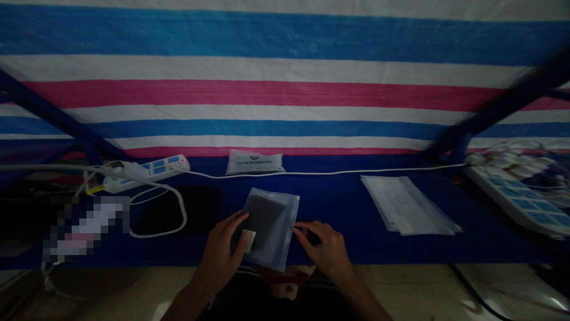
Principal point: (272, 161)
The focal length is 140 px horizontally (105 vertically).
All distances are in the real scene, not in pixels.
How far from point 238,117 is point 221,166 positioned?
24.9 centimetres

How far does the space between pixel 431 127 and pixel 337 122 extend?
293 mm

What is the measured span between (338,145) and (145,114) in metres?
0.622

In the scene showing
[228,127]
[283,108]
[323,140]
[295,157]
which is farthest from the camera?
[295,157]

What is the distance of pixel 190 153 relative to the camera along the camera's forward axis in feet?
1.778

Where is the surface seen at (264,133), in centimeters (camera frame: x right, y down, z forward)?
(-2.7, -12.8, 48.8)

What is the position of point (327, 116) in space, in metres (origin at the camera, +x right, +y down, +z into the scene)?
(0.169, -0.186, 0.439)

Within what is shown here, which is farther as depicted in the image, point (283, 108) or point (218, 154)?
point (218, 154)

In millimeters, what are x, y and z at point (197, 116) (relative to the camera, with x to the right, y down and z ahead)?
(-223, -179, 428)

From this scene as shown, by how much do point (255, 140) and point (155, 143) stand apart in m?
0.352

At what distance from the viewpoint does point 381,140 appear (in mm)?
500

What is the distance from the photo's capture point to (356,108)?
418 mm

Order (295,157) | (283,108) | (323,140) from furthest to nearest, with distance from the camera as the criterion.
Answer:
(295,157), (323,140), (283,108)

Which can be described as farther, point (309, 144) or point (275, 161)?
point (309, 144)

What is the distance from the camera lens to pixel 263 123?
0.454 metres

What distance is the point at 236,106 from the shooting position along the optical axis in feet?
1.344

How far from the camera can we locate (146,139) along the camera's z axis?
484mm

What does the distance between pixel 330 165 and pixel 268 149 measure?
26.8 centimetres

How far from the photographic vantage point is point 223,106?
0.407 m

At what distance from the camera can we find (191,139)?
1.622 ft

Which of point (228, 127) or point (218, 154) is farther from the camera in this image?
point (218, 154)

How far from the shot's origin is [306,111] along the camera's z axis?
428mm

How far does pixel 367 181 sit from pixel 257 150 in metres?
0.381
